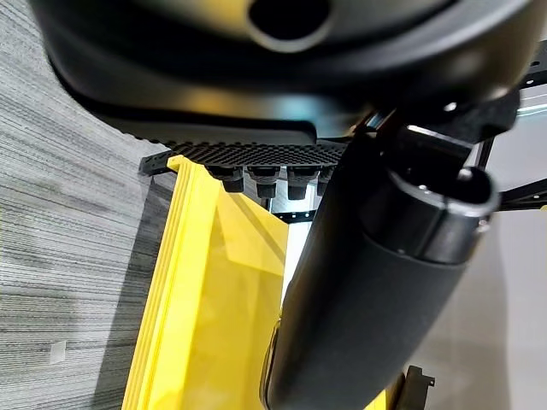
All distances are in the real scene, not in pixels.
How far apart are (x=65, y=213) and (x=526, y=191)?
36.34 inches

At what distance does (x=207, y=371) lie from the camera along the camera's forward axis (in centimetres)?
56.4

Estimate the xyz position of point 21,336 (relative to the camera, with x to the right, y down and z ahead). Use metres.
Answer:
(-0.483, 0.219, 0.467)

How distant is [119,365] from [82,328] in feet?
0.435

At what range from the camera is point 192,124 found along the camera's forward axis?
0.201 ft

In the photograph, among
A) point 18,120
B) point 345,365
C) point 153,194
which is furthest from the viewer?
point 153,194

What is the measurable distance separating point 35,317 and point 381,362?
0.664m

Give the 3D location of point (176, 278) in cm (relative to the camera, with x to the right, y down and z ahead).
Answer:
(-21.1, 12.0, 50.6)

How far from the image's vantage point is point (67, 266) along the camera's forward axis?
52.6 centimetres

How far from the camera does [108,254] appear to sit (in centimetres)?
58.9

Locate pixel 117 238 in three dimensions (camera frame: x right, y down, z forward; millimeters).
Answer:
(-389, 49, 605)

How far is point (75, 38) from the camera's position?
44mm

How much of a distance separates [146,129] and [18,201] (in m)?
0.597

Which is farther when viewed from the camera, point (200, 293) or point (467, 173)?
point (200, 293)

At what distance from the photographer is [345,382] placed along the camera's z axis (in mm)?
75

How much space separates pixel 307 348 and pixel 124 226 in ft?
2.192

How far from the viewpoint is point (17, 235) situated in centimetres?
46.2

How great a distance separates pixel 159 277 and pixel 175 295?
0.047 m

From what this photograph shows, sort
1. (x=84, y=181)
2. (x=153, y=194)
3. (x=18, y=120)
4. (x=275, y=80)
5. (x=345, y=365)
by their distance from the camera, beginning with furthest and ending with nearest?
(x=153, y=194)
(x=84, y=181)
(x=18, y=120)
(x=345, y=365)
(x=275, y=80)

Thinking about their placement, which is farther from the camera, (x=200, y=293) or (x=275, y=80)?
(x=200, y=293)

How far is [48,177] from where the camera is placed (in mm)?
498

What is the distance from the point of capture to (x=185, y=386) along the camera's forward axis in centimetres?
51.6
